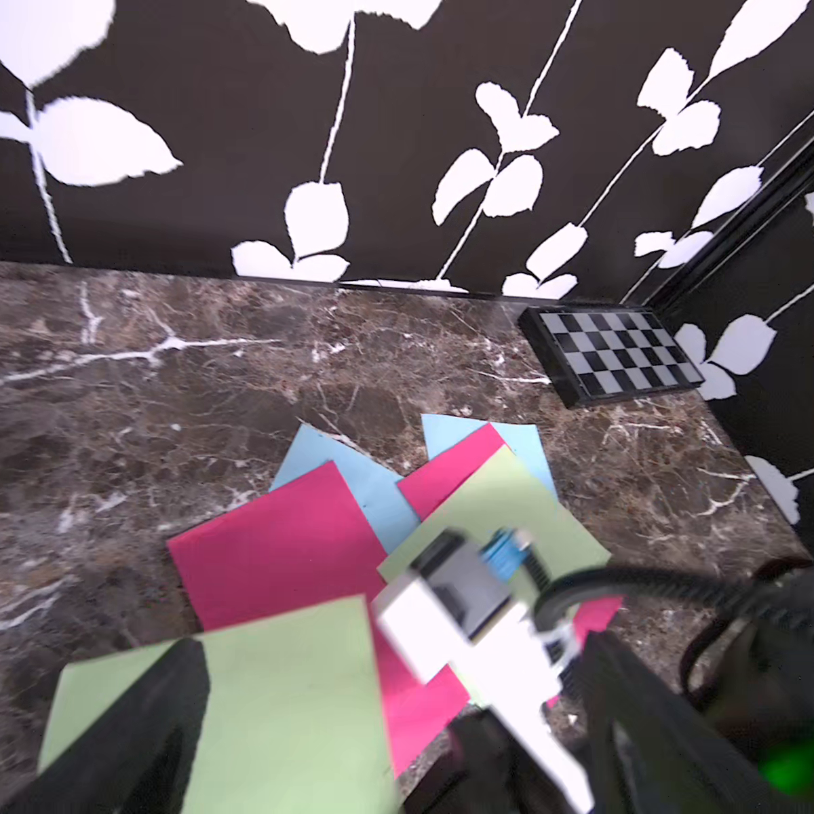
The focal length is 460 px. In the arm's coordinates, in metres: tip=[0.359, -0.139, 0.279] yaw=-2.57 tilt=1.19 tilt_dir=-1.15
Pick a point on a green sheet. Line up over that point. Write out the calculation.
Green sheet: pixel (329, 761)
Going straight down, the gripper lands at: (241, 749)
Offset right in the picture ≈ 0.020 m
Offset up in the picture ≈ -0.012 m
Picture right, in the arm's axes = (cos(yaw), sin(yaw)) = (cos(-2.57), sin(-2.57)) = (-0.841, -0.541)
Picture up, in the arm's axes = (-sin(yaw), cos(yaw)) = (0.541, -0.841)
Move = offset right × picture right + offset up × picture up = 0.020 × (-0.841, -0.541) + (-0.012) × (0.541, -0.841) = (-0.023, -0.001) m
Goal = tip + move = (0.359, -0.139) + (-0.023, -0.001) = (0.336, -0.140) m
Length of the move = √((-0.023)² + (-0.001)²) = 0.023 m
Lined up to begin with (within 0.02 m)? 0.023 ≥ 0.02, so no
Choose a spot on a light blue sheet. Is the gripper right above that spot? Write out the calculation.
Light blue sheet: pixel (447, 431)
Going straight down, the gripper lands at: (241, 749)
Offset right in the picture ≈ 0.163 m
Offset up in the picture ≈ 0.264 m
Picture right, in the arm's axes = (cos(yaw), sin(yaw)) = (cos(-2.57), sin(-2.57)) = (-0.841, -0.541)
Picture up, in the arm's axes = (-sin(yaw), cos(yaw)) = (0.541, -0.841)
Move = offset right × picture right + offset up × picture up = 0.163 × (-0.841, -0.541) + 0.264 × (0.541, -0.841) = (0.006, -0.310) m
Goal = tip + move = (0.359, -0.139) + (0.006, -0.310) = (0.365, -0.449) m
Length of the move = √(0.006² + (-0.310)²) = 0.310 m
Lined up (within 0.02 m)? 0.310 ≥ 0.02, so no
